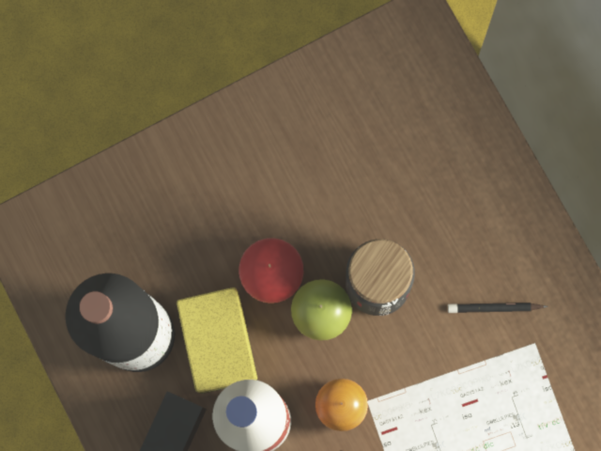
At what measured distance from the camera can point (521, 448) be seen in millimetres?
1708

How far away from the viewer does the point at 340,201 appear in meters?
1.763

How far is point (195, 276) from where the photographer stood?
1.753 metres

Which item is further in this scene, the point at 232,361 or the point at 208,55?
the point at 208,55

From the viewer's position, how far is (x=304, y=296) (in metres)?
1.685

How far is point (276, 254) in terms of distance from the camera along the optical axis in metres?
1.686

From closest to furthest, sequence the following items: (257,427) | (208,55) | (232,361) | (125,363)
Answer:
(257,427) < (125,363) < (232,361) < (208,55)

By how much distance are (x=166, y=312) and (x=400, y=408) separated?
298 millimetres

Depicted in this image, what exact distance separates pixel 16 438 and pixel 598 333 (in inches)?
40.88

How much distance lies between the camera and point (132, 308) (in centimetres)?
148.8

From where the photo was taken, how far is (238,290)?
5.736 feet

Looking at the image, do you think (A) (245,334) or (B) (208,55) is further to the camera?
(B) (208,55)

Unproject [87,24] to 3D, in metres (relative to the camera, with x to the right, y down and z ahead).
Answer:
(-0.357, -0.337, 2.453)

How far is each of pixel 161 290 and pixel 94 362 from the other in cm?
11.6

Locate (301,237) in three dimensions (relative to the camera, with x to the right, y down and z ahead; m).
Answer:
(0.002, 0.014, 1.757)

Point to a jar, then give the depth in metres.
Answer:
(379,276), 1.622 metres

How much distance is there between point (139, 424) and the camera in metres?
1.726

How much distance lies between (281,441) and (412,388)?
0.576 feet
